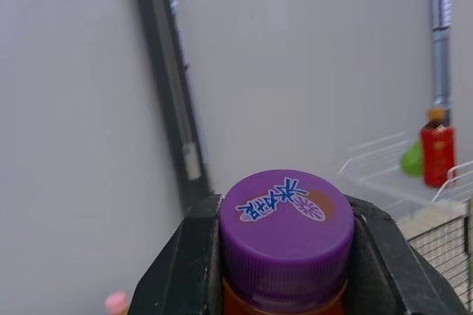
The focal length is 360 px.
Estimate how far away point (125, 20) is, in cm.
67.3
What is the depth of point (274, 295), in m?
0.072
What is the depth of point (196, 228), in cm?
7.4
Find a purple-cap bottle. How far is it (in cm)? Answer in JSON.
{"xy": [285, 221], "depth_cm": 7.7}
